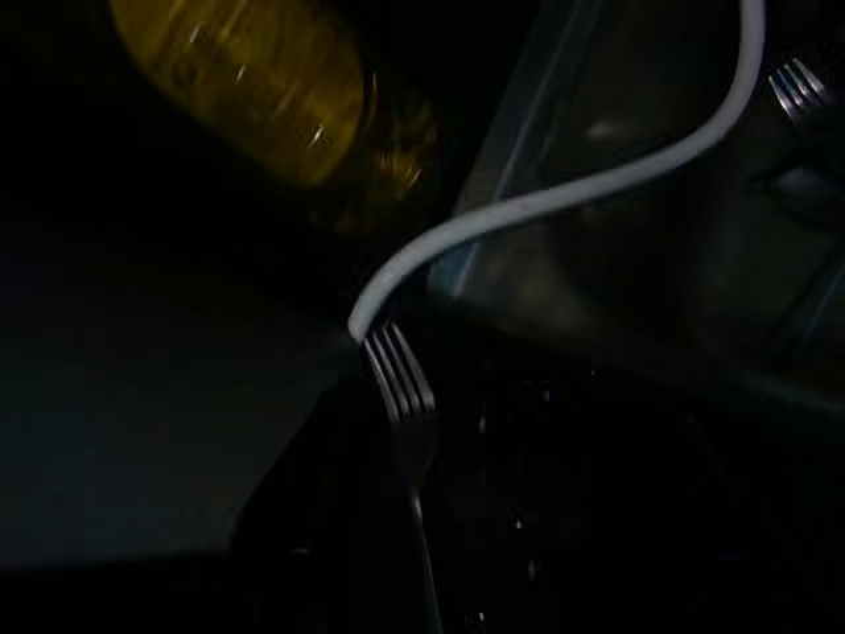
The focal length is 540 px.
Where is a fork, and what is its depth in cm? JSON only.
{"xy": [802, 93], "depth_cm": 36.1}
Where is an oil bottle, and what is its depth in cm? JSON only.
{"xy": [273, 73], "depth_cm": 21.9}
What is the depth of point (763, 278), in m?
0.34
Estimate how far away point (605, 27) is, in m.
0.28
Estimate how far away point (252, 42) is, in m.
0.21
